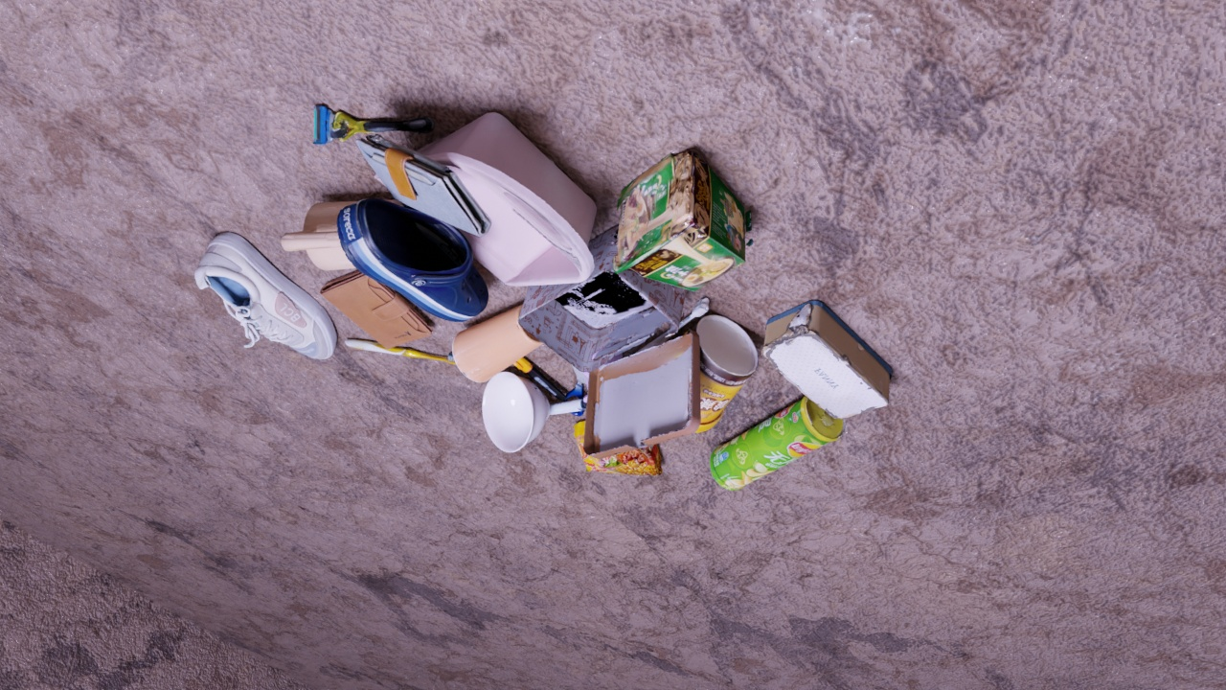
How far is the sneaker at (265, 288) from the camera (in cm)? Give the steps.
Edge pixels: (206, 248), (331, 356)
Actual span across the line of sight ≈ 23.2 cm
Span in the image = √((331 − 206)² + (356 − 248)²) = 165 px
Focal length ≈ 880 px
Distance = focal length × actual span ÷ span in the image = 880 × 23.2 ÷ 165 = 123.7 cm
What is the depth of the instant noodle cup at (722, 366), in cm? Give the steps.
Edge pixels: (708, 314), (712, 427)
Actual span across the line of sight ≈ 14.3 cm
Span in the image = √((712 − 708)² + (427 − 314)²) = 113 px
Distance = focal length × actual span ÷ span in the image = 880 × 14.3 ÷ 113 = 111.4 cm
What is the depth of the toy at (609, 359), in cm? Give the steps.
Edge pixels: (634, 346), (583, 400)
Actual span across the line of sight ≈ 10.2 cm
Span in the image = √((634 − 583)² + (400 − 346)²) = 74 px
Distance = focal length × actual span ÷ span in the image = 880 × 10.2 ÷ 74 = 121.3 cm
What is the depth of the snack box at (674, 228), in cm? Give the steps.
Edge pixels: (686, 149), (686, 289)
Actual span across the line of sight ≈ 15.0 cm
Span in the image = 289 − 149 = 140 px
Distance = focal length × actual span ÷ span in the image = 880 × 15.0 ÷ 140 = 94.3 cm
